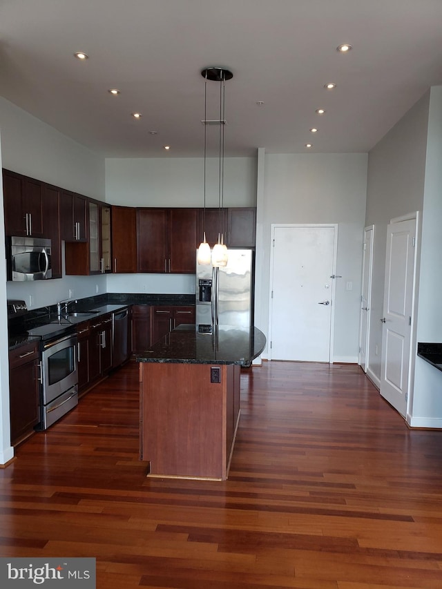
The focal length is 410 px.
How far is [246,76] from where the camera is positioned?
11.4 feet

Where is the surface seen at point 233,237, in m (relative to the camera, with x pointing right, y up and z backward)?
(0.18, 0.86, -6.18)

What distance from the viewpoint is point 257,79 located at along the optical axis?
11.6ft

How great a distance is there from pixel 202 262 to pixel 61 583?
227 centimetres

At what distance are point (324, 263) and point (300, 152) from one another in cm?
170

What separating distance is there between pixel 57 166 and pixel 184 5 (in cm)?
320

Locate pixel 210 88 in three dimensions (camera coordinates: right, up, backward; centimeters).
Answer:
(-10, 188, -374)

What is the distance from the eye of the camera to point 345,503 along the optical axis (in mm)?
2725

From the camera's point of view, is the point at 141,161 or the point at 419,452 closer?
the point at 419,452

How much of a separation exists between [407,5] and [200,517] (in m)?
3.39

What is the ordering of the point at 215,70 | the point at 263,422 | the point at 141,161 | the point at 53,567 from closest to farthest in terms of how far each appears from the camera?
the point at 53,567 → the point at 215,70 → the point at 263,422 → the point at 141,161

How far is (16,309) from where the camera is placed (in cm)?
411

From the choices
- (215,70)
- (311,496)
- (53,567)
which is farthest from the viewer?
(215,70)

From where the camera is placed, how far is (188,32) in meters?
2.82

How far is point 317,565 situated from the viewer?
7.09ft

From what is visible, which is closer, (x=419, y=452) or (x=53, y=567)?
(x=53, y=567)

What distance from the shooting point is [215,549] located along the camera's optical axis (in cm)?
227

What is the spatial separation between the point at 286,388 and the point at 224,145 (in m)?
3.40

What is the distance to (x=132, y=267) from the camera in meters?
6.38

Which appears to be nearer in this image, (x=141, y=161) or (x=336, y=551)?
(x=336, y=551)

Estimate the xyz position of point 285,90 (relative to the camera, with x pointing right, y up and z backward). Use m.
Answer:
(0.60, 1.89, -3.79)

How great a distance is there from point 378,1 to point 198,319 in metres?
4.38

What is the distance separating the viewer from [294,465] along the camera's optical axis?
10.6 ft
